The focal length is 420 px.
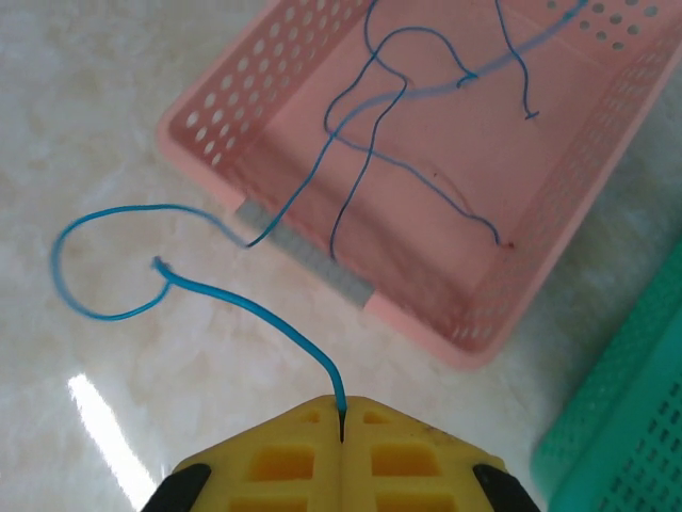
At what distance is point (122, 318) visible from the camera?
0.28 m

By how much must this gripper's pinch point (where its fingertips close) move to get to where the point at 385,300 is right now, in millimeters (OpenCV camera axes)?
(21, -16, 109)

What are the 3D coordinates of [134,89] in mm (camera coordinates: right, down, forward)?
(-156, -129, 314)

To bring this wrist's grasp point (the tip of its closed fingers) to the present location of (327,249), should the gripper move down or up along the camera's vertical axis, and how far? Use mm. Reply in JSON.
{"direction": "up", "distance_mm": 43}

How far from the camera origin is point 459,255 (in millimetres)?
293

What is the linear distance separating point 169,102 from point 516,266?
0.27 meters

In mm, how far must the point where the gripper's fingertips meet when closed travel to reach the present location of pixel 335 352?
186

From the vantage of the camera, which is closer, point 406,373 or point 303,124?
point 406,373

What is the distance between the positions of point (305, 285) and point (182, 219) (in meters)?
0.10

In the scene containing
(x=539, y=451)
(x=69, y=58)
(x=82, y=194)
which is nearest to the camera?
(x=539, y=451)

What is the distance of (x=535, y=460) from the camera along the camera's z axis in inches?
10.23

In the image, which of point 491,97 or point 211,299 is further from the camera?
point 491,97

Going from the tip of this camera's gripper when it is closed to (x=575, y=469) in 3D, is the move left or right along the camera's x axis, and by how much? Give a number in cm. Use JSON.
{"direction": "right", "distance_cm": 9.6}

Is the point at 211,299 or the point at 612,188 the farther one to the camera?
the point at 612,188

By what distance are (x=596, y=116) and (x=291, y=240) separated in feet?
0.81

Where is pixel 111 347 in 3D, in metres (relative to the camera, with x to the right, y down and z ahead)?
(-0.151, 0.057, 0.272)

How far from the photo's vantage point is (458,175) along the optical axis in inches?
12.05

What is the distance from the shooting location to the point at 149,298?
280 mm

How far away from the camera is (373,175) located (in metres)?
0.30

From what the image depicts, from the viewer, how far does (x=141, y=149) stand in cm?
30.3

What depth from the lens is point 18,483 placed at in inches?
9.94

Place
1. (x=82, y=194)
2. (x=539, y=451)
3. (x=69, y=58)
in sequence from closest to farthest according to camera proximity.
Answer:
(x=539, y=451), (x=82, y=194), (x=69, y=58)

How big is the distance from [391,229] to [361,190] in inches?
1.40

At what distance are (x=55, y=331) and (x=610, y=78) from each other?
1.465ft

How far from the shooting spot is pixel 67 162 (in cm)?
29.9

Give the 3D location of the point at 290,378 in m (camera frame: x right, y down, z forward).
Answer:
(-0.033, 0.077, 0.273)

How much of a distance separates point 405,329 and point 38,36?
1.164 feet
